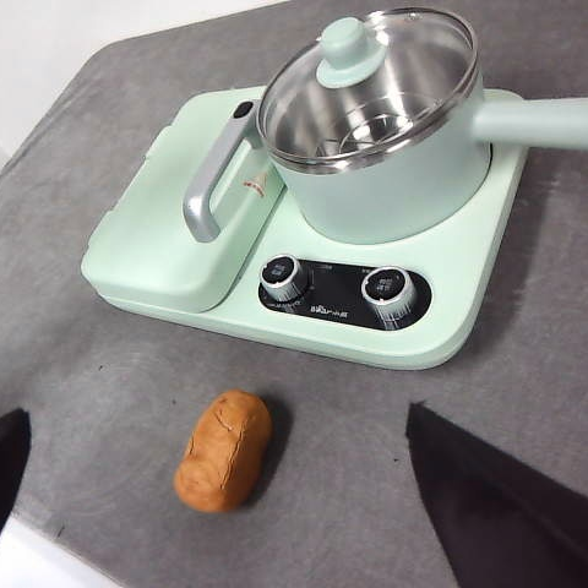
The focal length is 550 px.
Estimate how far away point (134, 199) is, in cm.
55.2
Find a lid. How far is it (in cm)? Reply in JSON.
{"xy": [364, 92], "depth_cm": 38.9}
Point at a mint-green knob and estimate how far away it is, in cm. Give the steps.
Position in the image: (353, 54)
Opposite edges: (322, 34), (366, 77)
Size in pixels = √((366 - 322)² + (77 - 34)²) = 62 px
Real size ≈ 4.0 cm
Distance = focal length · real size / size in pixels = 550 · 4.0 / 62 = 35.5 cm
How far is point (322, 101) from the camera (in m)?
0.419
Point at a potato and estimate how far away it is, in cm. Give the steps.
Position in the image: (217, 472)
Opposite edges: (201, 510), (250, 394)
Size in pixels = √((250 - 201)² + (510 - 394)²) = 126 px
Real size ≈ 8.9 cm
Distance = focal length · real size / size in pixels = 550 · 8.9 / 126 = 38.8 cm
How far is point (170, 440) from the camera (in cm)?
47.5
